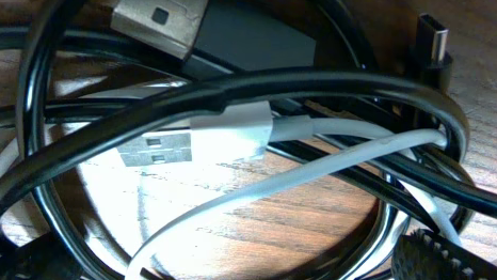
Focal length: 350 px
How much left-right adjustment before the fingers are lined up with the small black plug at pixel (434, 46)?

0.042 m right

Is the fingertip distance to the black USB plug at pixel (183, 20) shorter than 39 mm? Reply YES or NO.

NO

